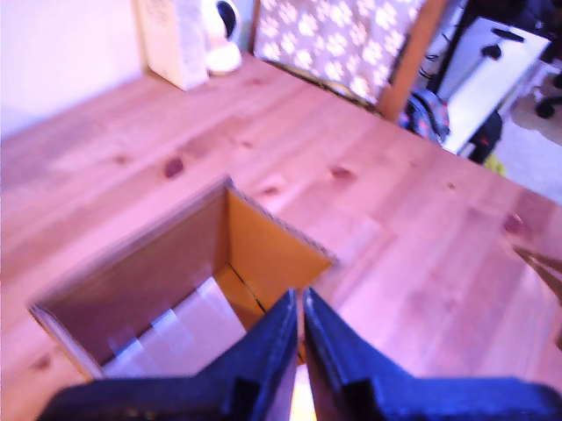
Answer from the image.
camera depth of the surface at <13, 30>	50 centimetres
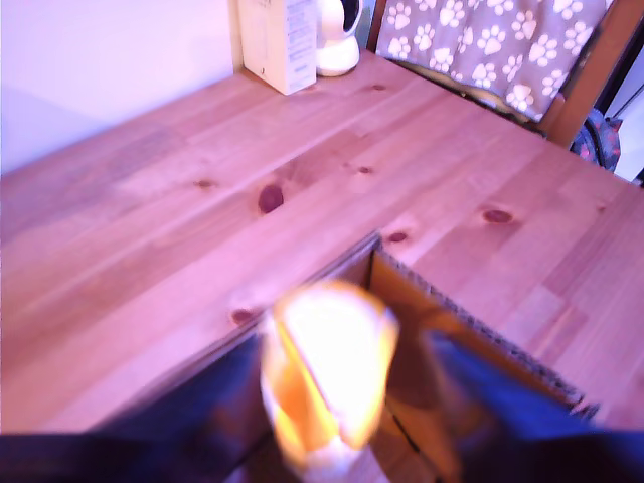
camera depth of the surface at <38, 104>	47 centimetres
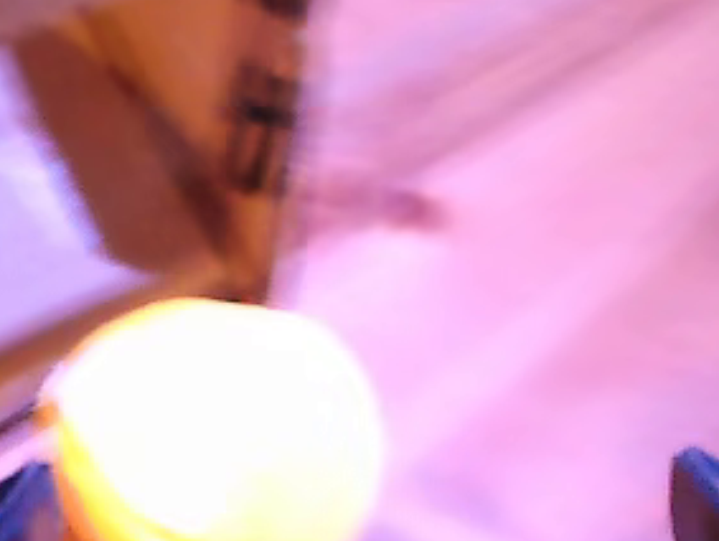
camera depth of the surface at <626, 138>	31 centimetres
